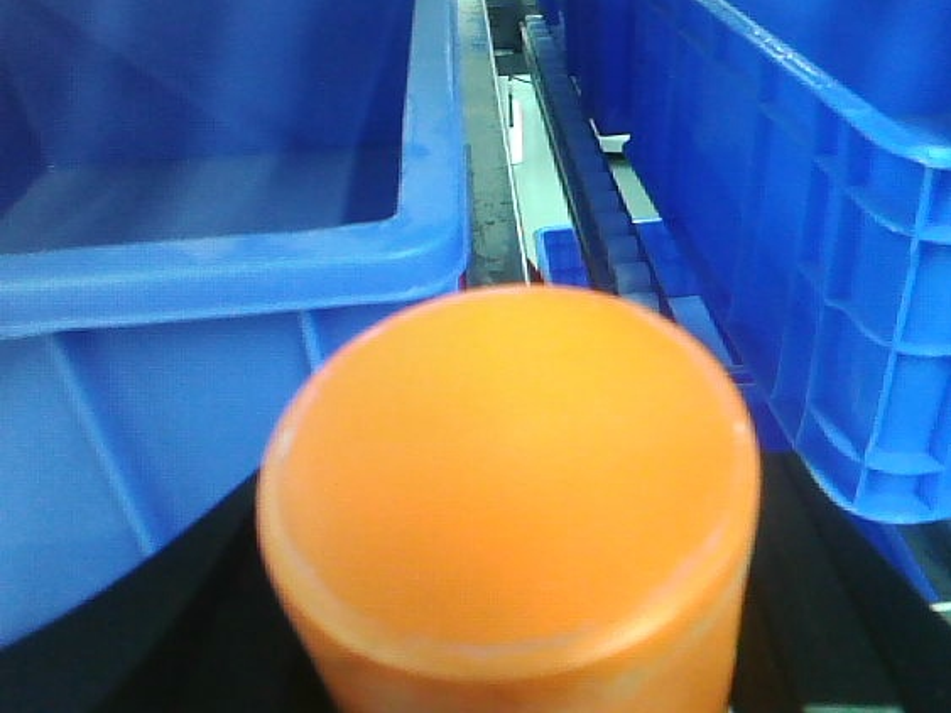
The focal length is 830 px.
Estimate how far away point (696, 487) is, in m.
0.075
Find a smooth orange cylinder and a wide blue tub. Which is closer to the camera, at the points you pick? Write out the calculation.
Smooth orange cylinder: pixel (505, 443), depth ≈ 7.9 cm
Wide blue tub: pixel (220, 264), depth ≈ 19.4 cm
Comparison: 7.9 < 19.4
Answer: smooth orange cylinder
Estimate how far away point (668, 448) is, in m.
0.078
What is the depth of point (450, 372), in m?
0.086
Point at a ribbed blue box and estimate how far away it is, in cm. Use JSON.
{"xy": [914, 274], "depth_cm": 26.7}
